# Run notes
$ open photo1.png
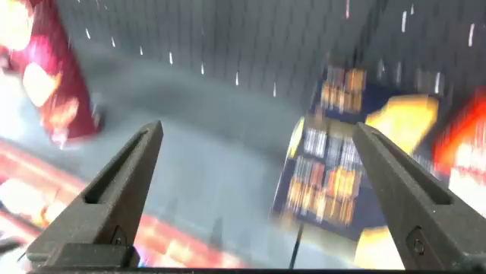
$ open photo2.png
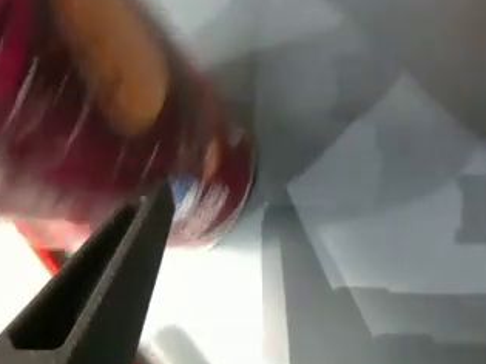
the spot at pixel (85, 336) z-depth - 3.2 inches
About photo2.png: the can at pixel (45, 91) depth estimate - 3.8 inches
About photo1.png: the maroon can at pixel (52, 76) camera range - 10.7 inches
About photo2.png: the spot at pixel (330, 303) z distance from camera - 7.0 inches
